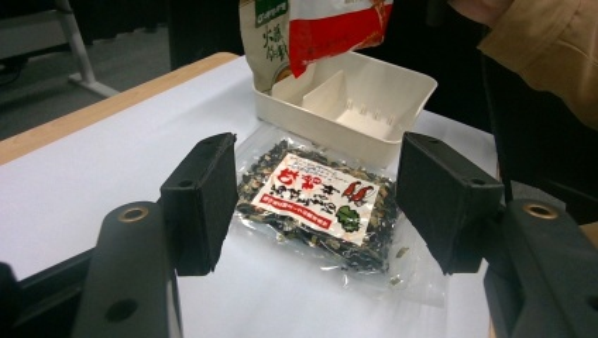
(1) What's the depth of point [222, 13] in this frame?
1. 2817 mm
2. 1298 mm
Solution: 2. 1298 mm
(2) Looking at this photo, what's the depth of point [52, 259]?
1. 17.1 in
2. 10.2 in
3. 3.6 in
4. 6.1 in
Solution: 2. 10.2 in
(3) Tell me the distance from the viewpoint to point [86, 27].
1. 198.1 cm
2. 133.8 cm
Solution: 1. 198.1 cm
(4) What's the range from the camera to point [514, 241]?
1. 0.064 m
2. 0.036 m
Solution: 1. 0.064 m
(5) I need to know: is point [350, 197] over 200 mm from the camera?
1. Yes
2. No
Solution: 1. Yes
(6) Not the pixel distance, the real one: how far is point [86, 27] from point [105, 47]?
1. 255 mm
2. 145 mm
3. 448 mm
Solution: 2. 145 mm
